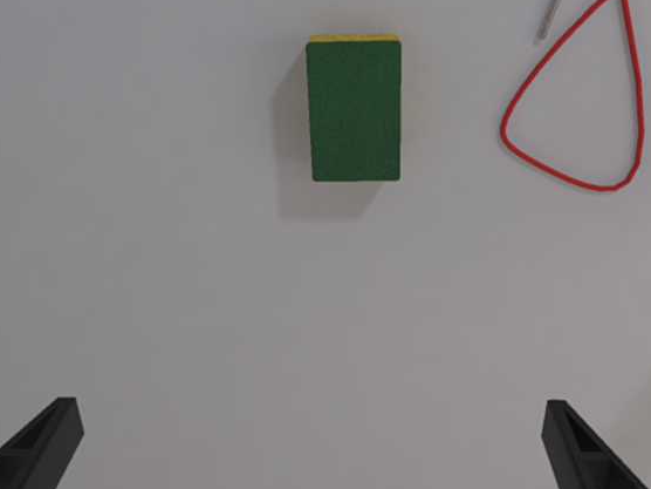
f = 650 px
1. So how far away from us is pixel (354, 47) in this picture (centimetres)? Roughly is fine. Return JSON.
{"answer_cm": 39}
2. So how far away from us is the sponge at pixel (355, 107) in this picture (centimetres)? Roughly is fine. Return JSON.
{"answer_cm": 40}
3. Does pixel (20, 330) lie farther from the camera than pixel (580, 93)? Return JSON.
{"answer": true}
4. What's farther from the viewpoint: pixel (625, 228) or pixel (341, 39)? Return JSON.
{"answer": "pixel (625, 228)"}
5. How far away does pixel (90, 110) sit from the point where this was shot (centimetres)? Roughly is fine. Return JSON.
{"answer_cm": 45}
